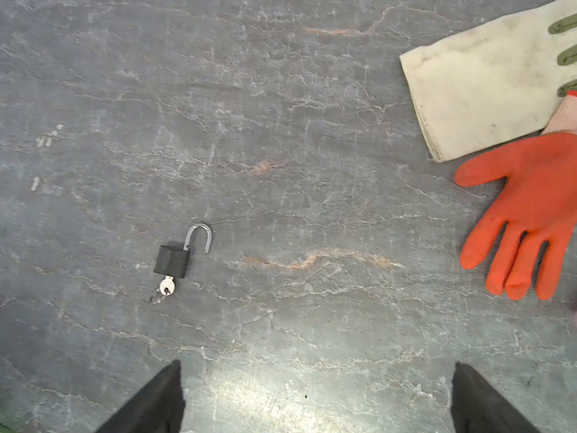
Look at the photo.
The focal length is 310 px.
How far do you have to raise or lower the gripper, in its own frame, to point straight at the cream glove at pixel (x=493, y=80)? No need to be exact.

Go 5 centimetres up.

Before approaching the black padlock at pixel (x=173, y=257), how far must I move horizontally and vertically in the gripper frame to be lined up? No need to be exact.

It's 15 centimetres to the left and 11 centimetres down.

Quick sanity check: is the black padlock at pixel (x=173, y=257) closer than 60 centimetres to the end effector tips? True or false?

True

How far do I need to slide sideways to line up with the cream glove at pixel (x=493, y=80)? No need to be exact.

Should be 20 centimetres to the right.

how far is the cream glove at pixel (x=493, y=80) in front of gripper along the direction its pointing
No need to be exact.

31 centimetres forward.

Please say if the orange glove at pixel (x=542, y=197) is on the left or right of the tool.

right

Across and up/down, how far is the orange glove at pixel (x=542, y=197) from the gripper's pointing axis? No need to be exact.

In gripper coordinates, pointing the fingers straight at the orange glove at pixel (x=542, y=197) calls for a shift of 23 centimetres to the right and 5 centimetres down.

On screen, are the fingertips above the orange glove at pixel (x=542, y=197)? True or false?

False.

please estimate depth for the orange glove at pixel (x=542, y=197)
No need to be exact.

Maybe 32 centimetres.

